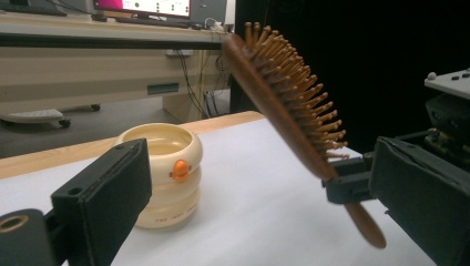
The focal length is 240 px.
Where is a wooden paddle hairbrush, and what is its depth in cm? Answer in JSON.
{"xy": [269, 71], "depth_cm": 15.5}
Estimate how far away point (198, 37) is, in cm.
149.7
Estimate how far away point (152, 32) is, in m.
1.331
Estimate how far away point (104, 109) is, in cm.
201.5
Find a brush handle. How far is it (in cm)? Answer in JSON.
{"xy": [366, 224], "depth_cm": 21.0}
